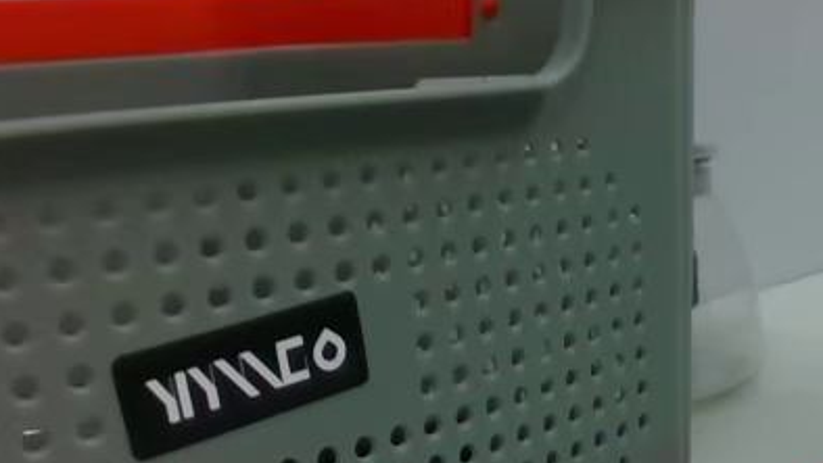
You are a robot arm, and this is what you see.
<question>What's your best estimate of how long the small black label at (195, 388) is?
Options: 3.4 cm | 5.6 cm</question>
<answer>5.6 cm</answer>
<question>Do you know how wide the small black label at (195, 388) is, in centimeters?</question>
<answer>2.1 cm.</answer>
